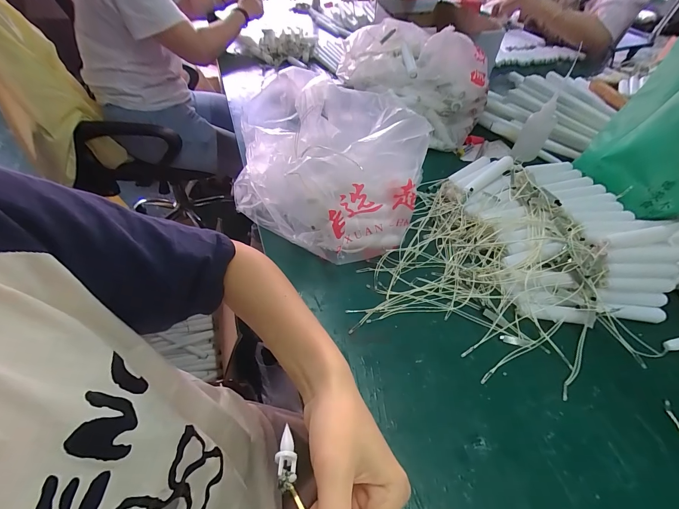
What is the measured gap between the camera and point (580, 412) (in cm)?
33.6

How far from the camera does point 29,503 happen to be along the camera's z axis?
0.545ft

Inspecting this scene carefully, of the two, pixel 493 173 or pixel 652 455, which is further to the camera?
pixel 493 173

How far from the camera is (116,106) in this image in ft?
3.407

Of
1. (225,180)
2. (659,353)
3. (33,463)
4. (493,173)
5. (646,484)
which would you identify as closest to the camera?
(33,463)

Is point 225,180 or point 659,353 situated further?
point 225,180

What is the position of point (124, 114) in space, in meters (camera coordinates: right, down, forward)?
(-0.707, -0.463, 1.057)

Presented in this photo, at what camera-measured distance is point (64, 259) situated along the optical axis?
0.209 meters

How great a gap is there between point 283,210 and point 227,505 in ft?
1.231

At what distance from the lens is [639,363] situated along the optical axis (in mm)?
375

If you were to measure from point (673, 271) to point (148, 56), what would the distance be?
4.301ft

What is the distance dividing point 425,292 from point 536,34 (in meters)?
1.305

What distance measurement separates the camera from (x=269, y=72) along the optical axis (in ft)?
3.040

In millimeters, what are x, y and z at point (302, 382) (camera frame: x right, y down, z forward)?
(-30, 102, 255)

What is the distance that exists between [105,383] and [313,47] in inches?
40.63

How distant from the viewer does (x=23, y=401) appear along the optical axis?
0.170 meters

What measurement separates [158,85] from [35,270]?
1086 mm

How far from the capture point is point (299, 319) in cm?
28.4

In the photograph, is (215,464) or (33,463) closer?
(33,463)

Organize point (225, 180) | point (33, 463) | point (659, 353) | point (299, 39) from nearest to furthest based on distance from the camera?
1. point (33, 463)
2. point (659, 353)
3. point (299, 39)
4. point (225, 180)

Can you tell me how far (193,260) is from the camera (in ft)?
0.965

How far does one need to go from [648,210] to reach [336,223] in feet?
1.640

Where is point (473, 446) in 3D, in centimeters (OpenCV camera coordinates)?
(12.9, 18.4, 30.7)
